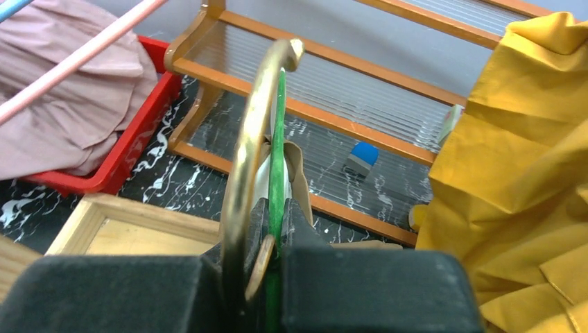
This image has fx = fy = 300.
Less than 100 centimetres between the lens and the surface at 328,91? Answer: yes
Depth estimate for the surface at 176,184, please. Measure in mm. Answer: 464 millimetres
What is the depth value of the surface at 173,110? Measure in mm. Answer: 535 millimetres
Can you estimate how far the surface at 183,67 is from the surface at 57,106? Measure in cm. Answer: 17.7 centimetres
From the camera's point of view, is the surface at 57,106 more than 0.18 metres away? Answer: yes
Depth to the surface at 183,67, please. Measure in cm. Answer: 37.8 centimetres
